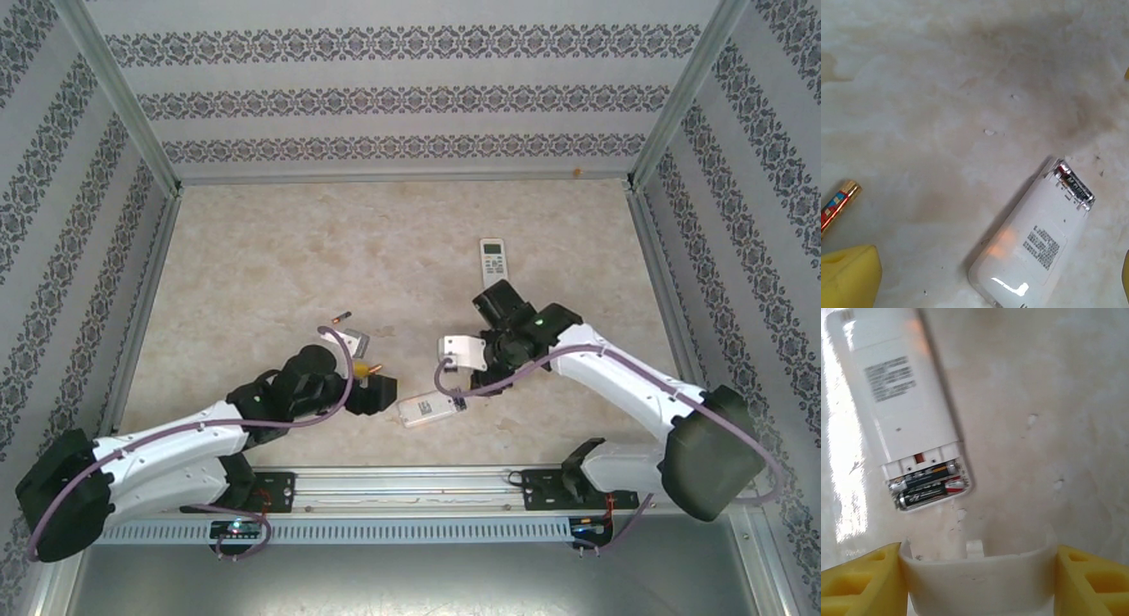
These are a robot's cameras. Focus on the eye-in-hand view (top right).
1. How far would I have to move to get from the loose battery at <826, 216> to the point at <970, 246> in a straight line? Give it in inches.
About 3.5 in apart.
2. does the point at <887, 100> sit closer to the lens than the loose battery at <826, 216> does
no
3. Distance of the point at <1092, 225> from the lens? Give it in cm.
Looks like 25.0 cm.
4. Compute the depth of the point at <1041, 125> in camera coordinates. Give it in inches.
Around 10.6 in.
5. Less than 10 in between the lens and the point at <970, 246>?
yes
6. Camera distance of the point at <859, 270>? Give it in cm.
I'd say 8.4 cm.
